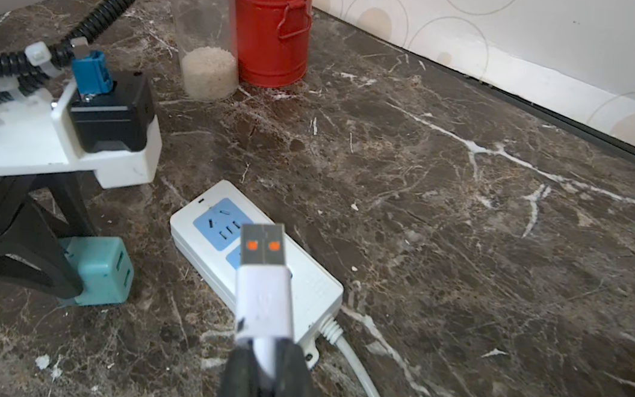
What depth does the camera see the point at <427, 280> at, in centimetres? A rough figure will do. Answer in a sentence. Relative to the camera, the point at <427, 280> sits at a depth of 33 cm.
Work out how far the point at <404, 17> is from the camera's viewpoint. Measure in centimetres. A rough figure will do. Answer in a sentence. The distance from the camera to the point at <404, 17> is 57 cm.
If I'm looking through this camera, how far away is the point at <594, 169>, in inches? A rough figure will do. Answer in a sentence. From where the picture was taken, the point at <594, 169> is about 17 in away.
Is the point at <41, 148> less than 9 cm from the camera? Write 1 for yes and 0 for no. 0
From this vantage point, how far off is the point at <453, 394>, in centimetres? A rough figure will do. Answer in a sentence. The distance between the lens and the point at <453, 394> is 28 cm.
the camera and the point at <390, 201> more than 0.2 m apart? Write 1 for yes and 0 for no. 1
